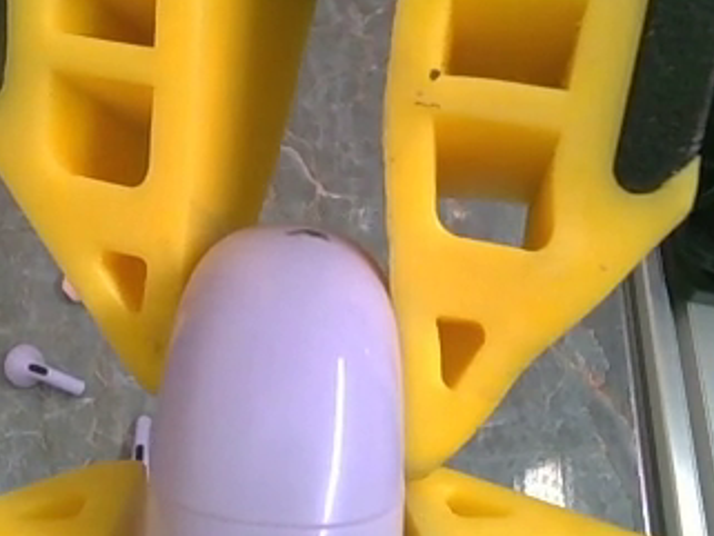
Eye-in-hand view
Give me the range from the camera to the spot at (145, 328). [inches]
3.3 inches.
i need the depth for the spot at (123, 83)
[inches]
3.1 inches.
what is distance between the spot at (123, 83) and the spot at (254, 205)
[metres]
0.031 metres.
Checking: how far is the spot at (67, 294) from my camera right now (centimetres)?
35.5 centimetres.
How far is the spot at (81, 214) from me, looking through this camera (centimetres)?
8.1 centimetres.
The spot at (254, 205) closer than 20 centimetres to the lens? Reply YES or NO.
YES.
